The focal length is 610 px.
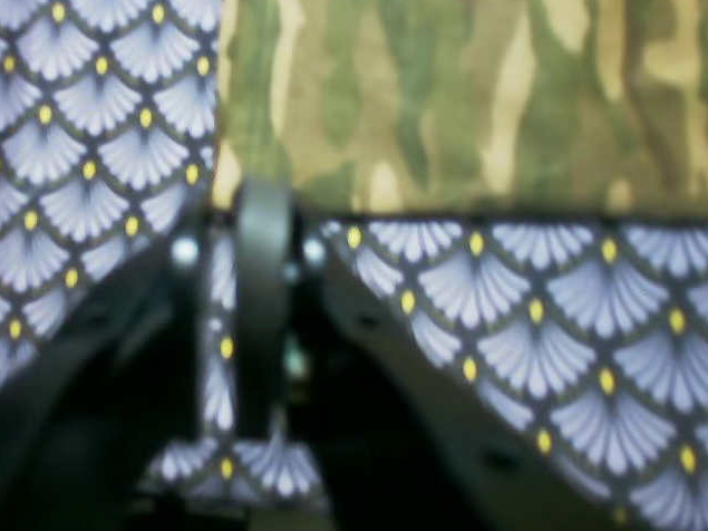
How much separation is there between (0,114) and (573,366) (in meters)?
0.219

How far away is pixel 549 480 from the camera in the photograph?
2.71 inches

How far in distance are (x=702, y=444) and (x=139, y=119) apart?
0.209 m

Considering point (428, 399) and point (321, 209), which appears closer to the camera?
point (428, 399)

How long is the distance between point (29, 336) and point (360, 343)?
0.166m

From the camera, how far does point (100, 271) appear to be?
20.4cm

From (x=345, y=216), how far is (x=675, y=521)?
0.435 feet

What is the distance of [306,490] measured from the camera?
197 millimetres

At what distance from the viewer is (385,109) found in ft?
0.698

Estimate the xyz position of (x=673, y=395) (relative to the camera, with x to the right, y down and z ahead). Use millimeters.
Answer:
(93, 39, 204)

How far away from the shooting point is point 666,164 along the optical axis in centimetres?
21.1

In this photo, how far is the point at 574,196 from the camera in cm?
20.9

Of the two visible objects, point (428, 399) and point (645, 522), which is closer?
point (428, 399)

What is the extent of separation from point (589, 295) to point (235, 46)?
0.475 ft

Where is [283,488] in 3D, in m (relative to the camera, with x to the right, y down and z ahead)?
(-0.023, 0.072, 0.196)

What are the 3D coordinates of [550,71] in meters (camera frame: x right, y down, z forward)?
(0.062, -0.063, 0.215)

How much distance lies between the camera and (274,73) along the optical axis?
21.4cm

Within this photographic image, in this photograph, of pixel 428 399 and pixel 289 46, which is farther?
pixel 289 46

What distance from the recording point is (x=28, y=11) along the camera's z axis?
0.705ft

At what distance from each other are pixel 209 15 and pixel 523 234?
0.135 meters

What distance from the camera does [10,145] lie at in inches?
8.22
